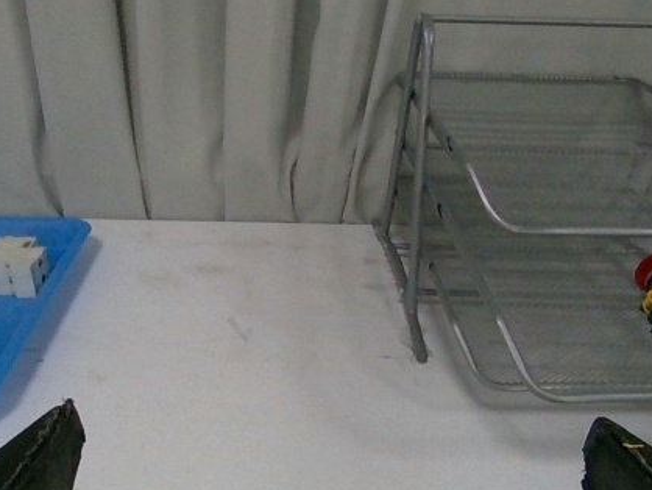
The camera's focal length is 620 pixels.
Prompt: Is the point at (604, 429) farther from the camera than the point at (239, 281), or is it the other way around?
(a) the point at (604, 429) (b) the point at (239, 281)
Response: (b) the point at (239, 281)

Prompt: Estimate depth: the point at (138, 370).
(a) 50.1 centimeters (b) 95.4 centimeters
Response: (a) 50.1 centimeters

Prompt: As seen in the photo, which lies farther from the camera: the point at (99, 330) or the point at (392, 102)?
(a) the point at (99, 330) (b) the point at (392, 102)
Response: (b) the point at (392, 102)

